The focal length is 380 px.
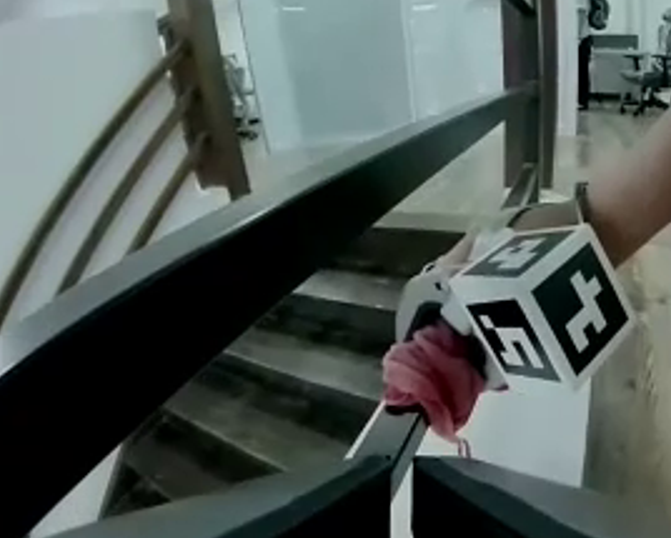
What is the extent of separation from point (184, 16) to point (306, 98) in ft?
7.46

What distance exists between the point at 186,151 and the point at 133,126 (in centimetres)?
28.6

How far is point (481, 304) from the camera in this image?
18.9cm

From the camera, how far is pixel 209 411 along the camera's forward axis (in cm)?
139.5

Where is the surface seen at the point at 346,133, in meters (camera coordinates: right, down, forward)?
(0.088, -1.354, 3.693)

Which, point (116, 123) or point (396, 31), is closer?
point (116, 123)

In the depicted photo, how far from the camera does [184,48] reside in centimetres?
164.3

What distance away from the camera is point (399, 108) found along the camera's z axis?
325.4 cm

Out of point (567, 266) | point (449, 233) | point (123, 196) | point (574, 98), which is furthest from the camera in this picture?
point (574, 98)

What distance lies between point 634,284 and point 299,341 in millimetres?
1125

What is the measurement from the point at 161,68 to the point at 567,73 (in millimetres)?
2657

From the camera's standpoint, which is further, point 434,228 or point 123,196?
point 123,196

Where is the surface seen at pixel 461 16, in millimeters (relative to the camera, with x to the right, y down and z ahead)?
(930, -2031, 2567)

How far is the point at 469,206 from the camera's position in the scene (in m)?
1.41

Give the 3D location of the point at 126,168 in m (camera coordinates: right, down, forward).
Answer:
(-0.925, -0.432, 1.591)

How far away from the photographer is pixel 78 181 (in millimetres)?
1426

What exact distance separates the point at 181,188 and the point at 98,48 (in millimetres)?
728

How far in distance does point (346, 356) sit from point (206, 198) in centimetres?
112.5

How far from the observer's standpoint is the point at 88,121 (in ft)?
4.73

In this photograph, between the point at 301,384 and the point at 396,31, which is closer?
the point at 301,384

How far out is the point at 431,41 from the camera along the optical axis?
9.172 feet

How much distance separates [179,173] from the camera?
178.1cm

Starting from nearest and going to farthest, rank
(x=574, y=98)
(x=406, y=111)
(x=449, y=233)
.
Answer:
(x=449, y=233), (x=574, y=98), (x=406, y=111)
